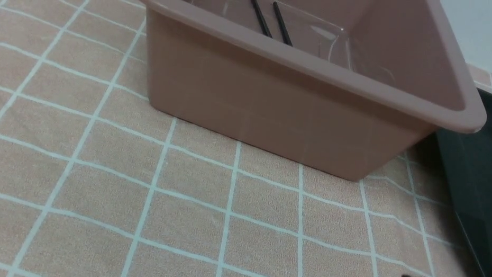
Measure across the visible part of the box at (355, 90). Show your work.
True size: about 20.9 cm
Endpoints: (147, 90), (476, 90)
Apparent size = 476 - 147 = 329 px
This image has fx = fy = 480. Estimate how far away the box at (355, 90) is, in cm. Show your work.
Depth = focal length * true size / apparent size = 480 * 20.9 / 329 = 30.5 cm
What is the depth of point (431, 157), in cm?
40.2
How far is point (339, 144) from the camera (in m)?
0.31
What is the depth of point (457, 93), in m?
0.30
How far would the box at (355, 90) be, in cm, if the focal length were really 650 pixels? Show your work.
Depth = focal length * true size / apparent size = 650 * 20.9 / 329 = 41.3 cm
